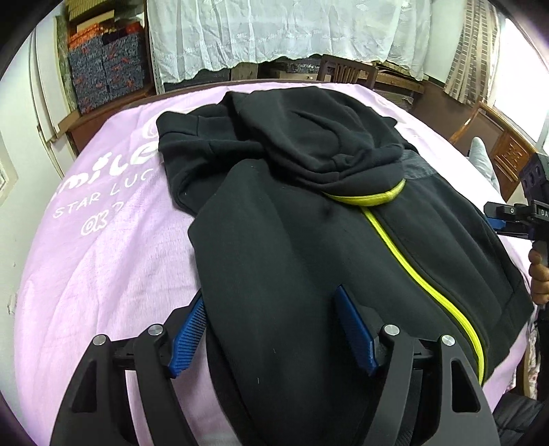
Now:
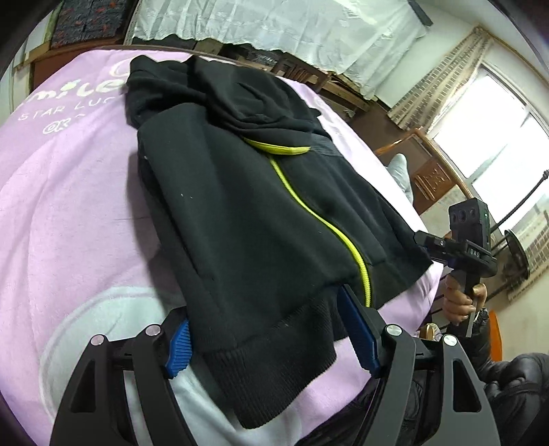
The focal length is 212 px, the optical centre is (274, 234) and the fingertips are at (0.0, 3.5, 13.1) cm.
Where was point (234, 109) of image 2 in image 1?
[302, 156]
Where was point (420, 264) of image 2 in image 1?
[527, 304]
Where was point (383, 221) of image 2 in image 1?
[493, 256]
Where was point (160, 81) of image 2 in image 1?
[195, 141]
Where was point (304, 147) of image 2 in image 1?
[400, 183]
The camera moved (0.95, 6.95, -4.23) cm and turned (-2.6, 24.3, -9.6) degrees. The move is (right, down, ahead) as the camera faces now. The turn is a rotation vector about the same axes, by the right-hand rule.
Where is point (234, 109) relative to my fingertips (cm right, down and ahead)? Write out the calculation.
Same point in image 1: (302, 156)
Lens distortion: too large to triangulate
Estimated depth ~ 21.9 cm
Right of the camera ~ -4.9 cm
Down from the camera ~ -14.9 cm
From the fingertips = (right, down, depth) - fingertips = (-4.9, -14.9, 21.9) - (0.0, 3.5, 13.1) = (-4.9, -18.4, 8.8) cm
Between the fingers? no
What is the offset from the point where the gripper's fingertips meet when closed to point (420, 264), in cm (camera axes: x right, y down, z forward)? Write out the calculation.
Same point in image 1: (527, 304)
Lens distortion: too large to triangulate
Estimated depth ~ 23.9 cm
Right of the camera ~ 20.1 cm
Down from the camera ~ 4.2 cm
From the fingertips = (right, down, depth) - fingertips = (20.1, 4.2, 23.9) - (0.0, 3.5, 13.1) = (20.1, 0.7, 10.8) cm
Between the fingers? no
